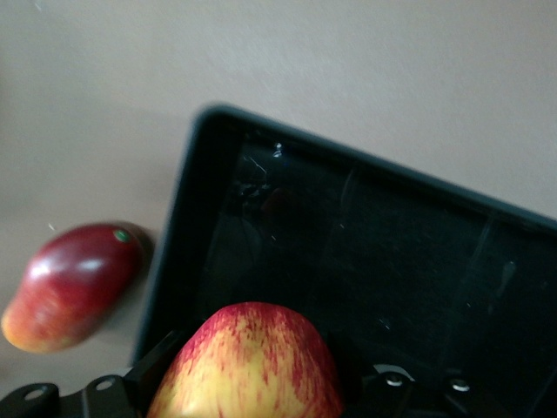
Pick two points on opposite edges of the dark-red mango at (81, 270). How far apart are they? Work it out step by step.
Physical span ≈ 10.8 cm
Endpoints: (25, 350), (114, 224)
Span in the image = sqrt((114 - 25)^2 + (350 - 224)^2) = 154 px
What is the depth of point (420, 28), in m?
0.221
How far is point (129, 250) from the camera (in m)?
0.227
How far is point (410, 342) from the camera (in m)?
0.273
